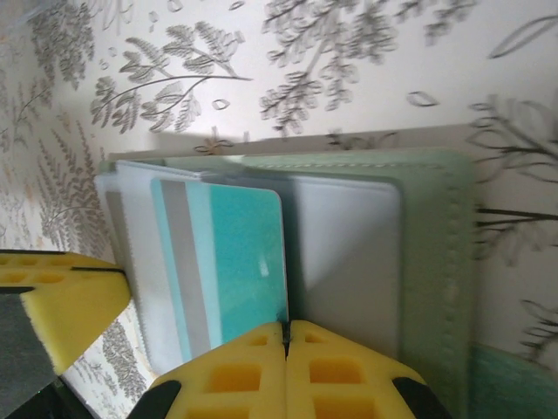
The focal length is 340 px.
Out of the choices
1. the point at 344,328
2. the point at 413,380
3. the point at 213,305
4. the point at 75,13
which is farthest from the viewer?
the point at 75,13

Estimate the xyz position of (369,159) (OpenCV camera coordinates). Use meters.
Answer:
(0.019, -0.011, 0.075)

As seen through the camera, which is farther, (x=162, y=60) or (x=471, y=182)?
(x=162, y=60)

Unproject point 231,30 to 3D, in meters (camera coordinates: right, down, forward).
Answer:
(-0.014, -0.050, 0.096)

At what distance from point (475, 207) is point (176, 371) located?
6.6cm

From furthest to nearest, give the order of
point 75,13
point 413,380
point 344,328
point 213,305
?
1. point 75,13
2. point 213,305
3. point 344,328
4. point 413,380

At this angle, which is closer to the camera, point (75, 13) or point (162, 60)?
point (162, 60)

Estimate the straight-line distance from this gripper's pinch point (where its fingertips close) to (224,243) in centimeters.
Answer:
3.2

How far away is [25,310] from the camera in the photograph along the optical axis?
0.12 m

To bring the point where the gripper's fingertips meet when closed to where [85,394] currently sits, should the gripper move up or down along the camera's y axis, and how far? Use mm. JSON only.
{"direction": "down", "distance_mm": 132}

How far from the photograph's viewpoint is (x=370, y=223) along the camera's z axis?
74 millimetres

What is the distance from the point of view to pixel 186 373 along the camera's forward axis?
0.213 ft

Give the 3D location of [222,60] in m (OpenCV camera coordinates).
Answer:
(-0.018, -0.044, 0.101)

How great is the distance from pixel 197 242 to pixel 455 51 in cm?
8.4

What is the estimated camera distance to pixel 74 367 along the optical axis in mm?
309

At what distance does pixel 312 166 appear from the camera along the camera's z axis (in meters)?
0.08

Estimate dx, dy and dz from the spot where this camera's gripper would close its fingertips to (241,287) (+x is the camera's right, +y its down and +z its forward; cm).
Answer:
(-1.3, -1.3, 0.6)

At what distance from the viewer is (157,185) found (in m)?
0.12

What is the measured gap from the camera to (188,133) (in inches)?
4.69

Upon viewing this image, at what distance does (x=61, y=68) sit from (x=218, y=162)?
0.439 ft

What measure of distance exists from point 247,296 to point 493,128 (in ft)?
0.24

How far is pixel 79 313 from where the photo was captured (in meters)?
0.14

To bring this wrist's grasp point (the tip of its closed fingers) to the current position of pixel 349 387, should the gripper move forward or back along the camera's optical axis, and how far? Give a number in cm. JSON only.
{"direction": "back", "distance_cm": 3.3}

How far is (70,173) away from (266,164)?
16.5 cm

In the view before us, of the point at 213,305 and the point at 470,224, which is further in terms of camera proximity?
the point at 213,305

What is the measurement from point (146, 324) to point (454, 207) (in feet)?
0.49

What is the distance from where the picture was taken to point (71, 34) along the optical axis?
16.2cm
